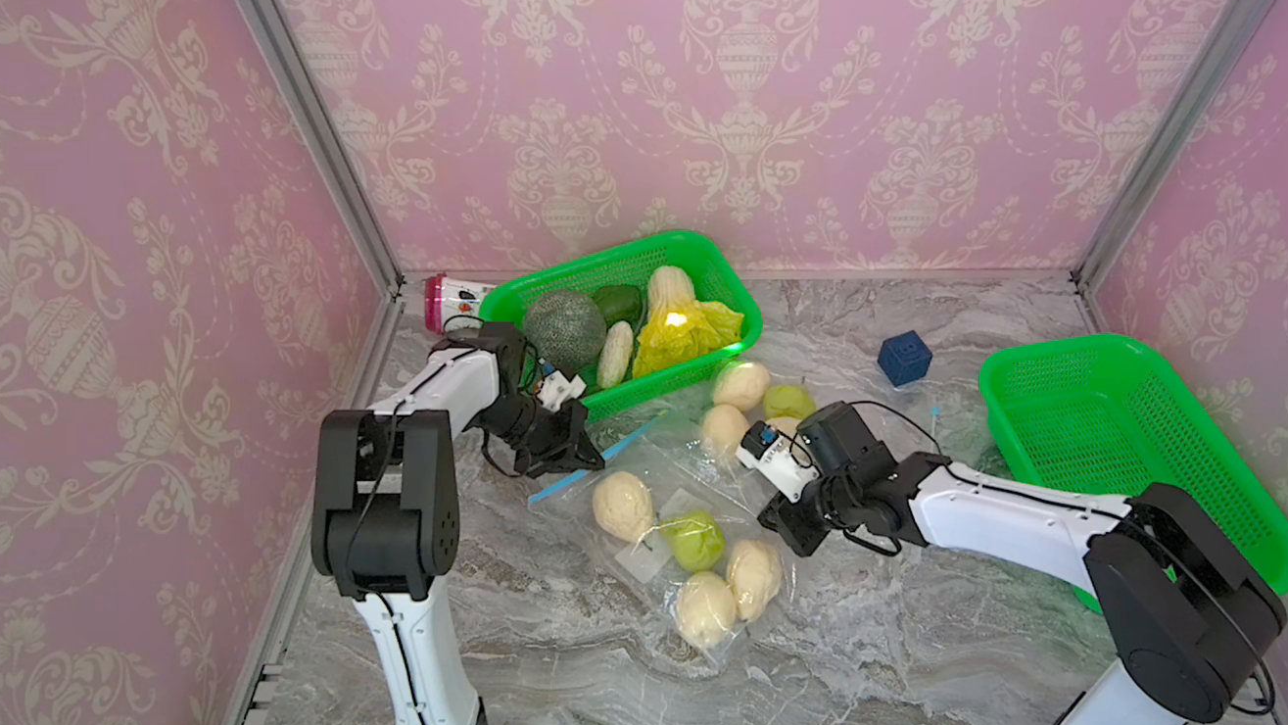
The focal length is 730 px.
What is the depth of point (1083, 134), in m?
1.05
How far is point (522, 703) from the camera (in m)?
0.81
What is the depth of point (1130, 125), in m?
1.04
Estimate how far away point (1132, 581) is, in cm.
46.1
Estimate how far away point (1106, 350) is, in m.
1.01
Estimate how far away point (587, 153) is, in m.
1.07
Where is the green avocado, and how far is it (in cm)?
(627, 303), 111.6 cm
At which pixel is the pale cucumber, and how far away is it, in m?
(616, 353), 1.072 m
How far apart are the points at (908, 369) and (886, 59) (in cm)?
42.7
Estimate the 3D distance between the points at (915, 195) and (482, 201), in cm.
67.8
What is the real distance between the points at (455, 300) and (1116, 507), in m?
0.90
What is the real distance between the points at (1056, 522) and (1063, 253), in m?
0.84
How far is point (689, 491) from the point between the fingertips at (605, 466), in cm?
11.3
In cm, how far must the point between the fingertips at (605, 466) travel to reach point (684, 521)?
13.8
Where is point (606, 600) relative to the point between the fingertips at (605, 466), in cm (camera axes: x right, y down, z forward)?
0.8, 15.3, -5.6
